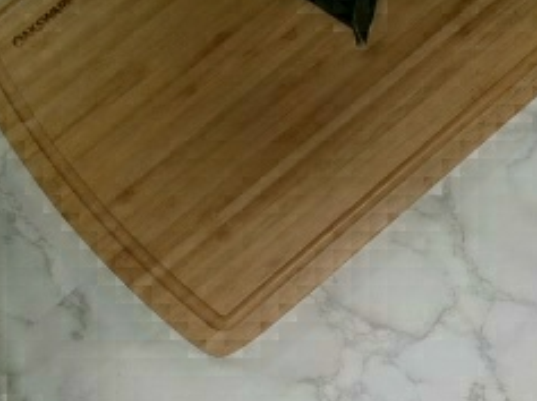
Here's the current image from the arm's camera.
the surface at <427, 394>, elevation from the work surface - 0.000m
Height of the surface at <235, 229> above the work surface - 0.017m
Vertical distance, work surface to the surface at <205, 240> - 0.017m
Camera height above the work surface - 0.469m
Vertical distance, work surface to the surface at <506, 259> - 0.000m
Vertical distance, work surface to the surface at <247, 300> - 0.016m
